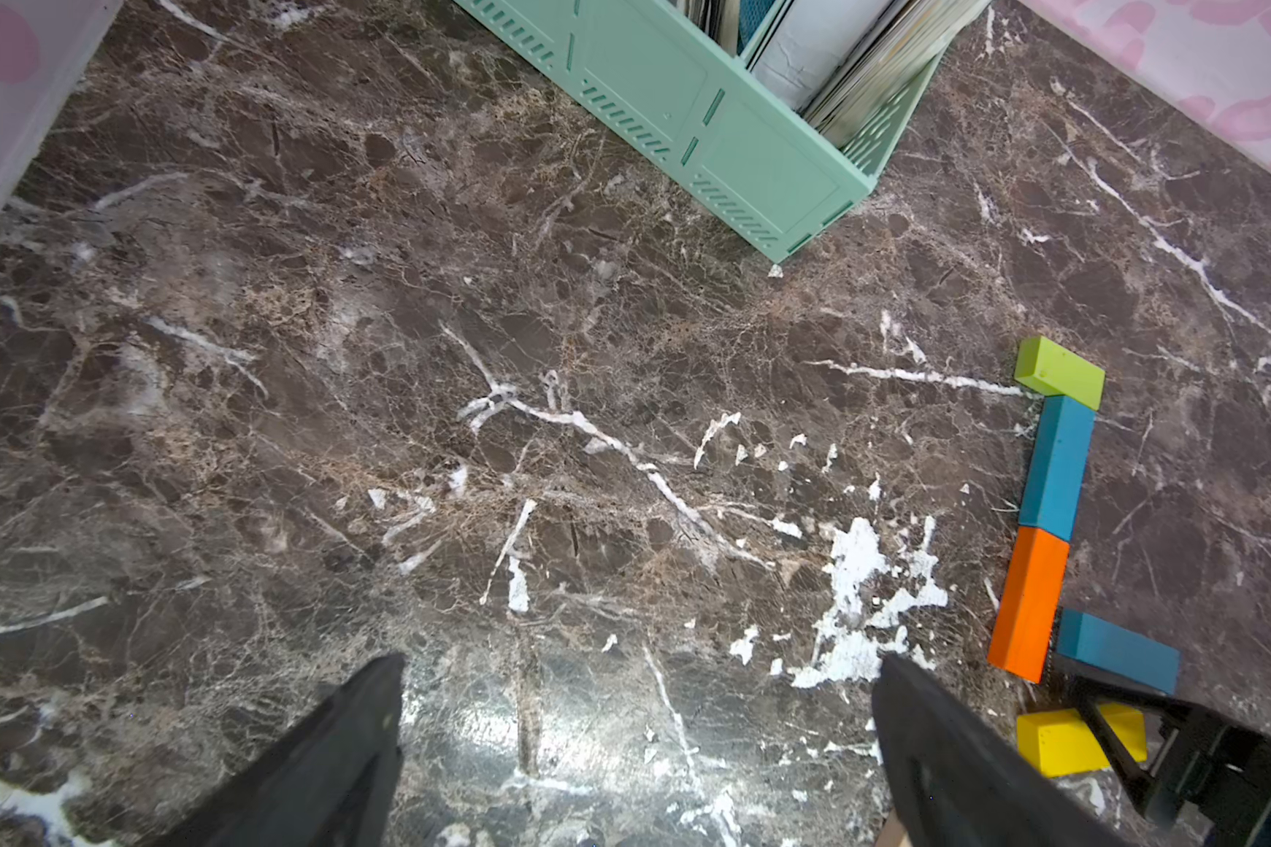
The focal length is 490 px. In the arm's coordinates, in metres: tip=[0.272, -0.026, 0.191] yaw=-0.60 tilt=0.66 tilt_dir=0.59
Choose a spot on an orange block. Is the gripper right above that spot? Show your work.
Orange block: pixel (1037, 557)
Where the gripper would land: (547, 555)
Error right in the picture ≈ 0.316 m
Error up in the picture ≈ -0.009 m
Picture right, in the arm's axes = (cos(yaw), sin(yaw)) = (cos(-0.60), sin(-0.60)) = (0.825, -0.565)
Picture up, in the arm's axes = (-sin(yaw), cos(yaw)) = (0.565, 0.825)
Move = error right · picture right + error up · picture up = 0.316 · (0.825, -0.565) + (-0.009) · (0.565, 0.825) = (0.256, -0.186) m
Target = tip + move = (0.272, -0.026) + (0.256, -0.186) = (0.528, -0.212) m
Distance to move = √(0.256² + (-0.186)²) = 0.316 m
Lined up (within 0.02 m)? 0.316 ≥ 0.02, so no
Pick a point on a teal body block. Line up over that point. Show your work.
Teal body block: pixel (1066, 419)
Where the gripper would land: (547, 555)
Error right in the picture ≈ 0.350 m
Error up in the picture ≈ 0.076 m
Picture right, in the arm's axes = (cos(yaw), sin(yaw)) = (cos(-0.60), sin(-0.60)) = (0.825, -0.565)
Picture up, in the arm's axes = (-sin(yaw), cos(yaw)) = (0.565, 0.825)
Move = error right · picture right + error up · picture up = 0.350 · (0.825, -0.565) + 0.076 · (0.565, 0.825) = (0.332, -0.135) m
Target = tip + move = (0.272, -0.026) + (0.332, -0.135) = (0.604, -0.161) m
Distance to move = √(0.332² + (-0.135)²) = 0.358 m
Lined up to begin with (within 0.02 m)? 0.358 ≥ 0.02, so no
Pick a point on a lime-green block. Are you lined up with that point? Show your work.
Lime-green block: pixel (1052, 370)
Where the gripper would land: (547, 555)
Error right in the picture ≈ 0.340 m
Error up in the picture ≈ 0.108 m
Picture right, in the arm's axes = (cos(yaw), sin(yaw)) = (cos(-0.60), sin(-0.60)) = (0.825, -0.565)
Picture up, in the arm's axes = (-sin(yaw), cos(yaw)) = (0.565, 0.825)
Move = error right · picture right + error up · picture up = 0.340 · (0.825, -0.565) + 0.108 · (0.565, 0.825) = (0.342, -0.103) m
Target = tip + move = (0.272, -0.026) + (0.342, -0.103) = (0.614, -0.129) m
Distance to move = √(0.342² + (-0.103)²) = 0.357 m
Lined up (within 0.02 m)? 0.357 ≥ 0.02, so no
